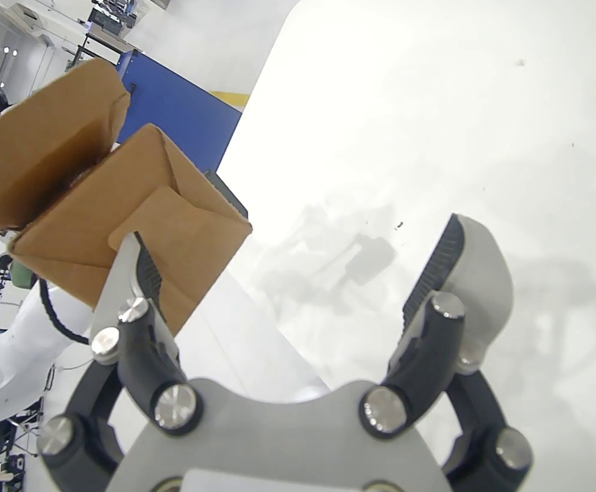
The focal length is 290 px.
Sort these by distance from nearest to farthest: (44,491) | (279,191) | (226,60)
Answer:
1. (279,191)
2. (226,60)
3. (44,491)

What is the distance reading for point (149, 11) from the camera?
4.58 meters

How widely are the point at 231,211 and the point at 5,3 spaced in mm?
7305

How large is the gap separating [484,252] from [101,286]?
147mm

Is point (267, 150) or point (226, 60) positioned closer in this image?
point (267, 150)

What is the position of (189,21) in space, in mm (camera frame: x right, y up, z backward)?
(-1420, 3031, -3395)

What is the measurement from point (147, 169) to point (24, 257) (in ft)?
0.21

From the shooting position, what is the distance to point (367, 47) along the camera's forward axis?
0.42 meters

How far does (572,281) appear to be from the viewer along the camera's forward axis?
23.6cm

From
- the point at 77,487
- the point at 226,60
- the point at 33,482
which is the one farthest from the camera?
the point at 33,482

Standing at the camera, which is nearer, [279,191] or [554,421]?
[554,421]

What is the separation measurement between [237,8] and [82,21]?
4157 millimetres

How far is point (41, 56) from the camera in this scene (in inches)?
171.53

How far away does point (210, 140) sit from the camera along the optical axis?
1.47 m

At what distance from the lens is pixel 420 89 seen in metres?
0.35

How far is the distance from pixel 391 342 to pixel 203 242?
0.24 m

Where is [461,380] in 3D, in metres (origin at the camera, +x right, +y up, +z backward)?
(0.043, -0.034, -0.080)

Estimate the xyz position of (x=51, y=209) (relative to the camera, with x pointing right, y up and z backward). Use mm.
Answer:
(-101, 14, -108)

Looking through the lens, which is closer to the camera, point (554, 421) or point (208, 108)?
point (554, 421)

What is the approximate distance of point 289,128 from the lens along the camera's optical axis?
0.51 meters

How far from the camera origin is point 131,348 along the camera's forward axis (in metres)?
0.07

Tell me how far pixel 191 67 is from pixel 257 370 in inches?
124.21

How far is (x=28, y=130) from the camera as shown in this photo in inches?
3.52
